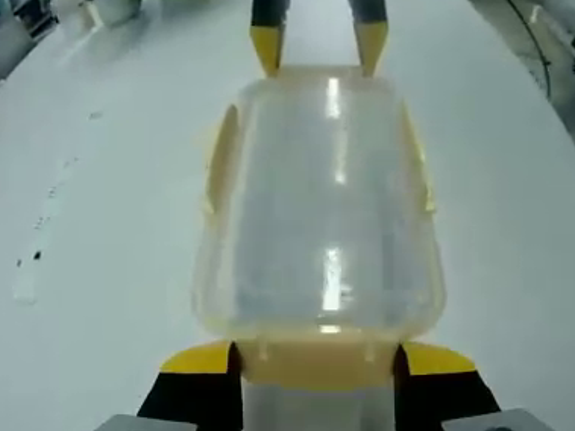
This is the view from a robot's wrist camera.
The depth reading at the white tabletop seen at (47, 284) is 25 cm.
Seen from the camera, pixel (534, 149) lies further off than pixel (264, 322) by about 8 cm.
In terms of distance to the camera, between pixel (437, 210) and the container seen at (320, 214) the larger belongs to pixel (437, 210).
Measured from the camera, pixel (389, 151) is 22 cm away.
